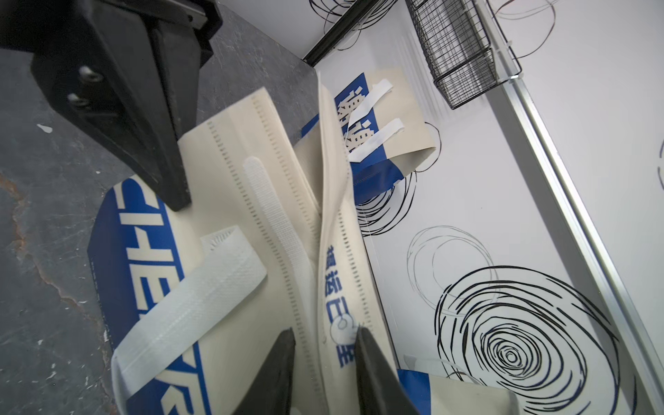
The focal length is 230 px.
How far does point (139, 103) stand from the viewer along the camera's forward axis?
0.322 feet

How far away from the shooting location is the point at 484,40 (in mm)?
477

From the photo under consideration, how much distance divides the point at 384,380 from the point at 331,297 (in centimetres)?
3.2

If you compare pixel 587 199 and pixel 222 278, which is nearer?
pixel 222 278

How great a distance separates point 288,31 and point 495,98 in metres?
0.574

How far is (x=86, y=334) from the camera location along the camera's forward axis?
8.56 inches

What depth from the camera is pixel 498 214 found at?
0.504m

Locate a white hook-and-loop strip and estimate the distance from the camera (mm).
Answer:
(277, 215), 104 mm

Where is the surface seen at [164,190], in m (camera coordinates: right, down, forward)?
(-0.083, -0.008, 0.119)

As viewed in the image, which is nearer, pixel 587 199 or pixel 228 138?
pixel 228 138

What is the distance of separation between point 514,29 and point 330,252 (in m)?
0.663

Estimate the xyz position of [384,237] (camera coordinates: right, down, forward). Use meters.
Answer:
(0.168, 0.083, 0.660)

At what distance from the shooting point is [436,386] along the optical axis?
26.6 cm

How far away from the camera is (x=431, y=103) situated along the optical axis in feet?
1.935

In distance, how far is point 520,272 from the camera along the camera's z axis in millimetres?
481

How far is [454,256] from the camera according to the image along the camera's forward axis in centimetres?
55.6

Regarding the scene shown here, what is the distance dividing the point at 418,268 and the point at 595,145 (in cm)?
39.6

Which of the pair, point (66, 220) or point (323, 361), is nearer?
point (323, 361)
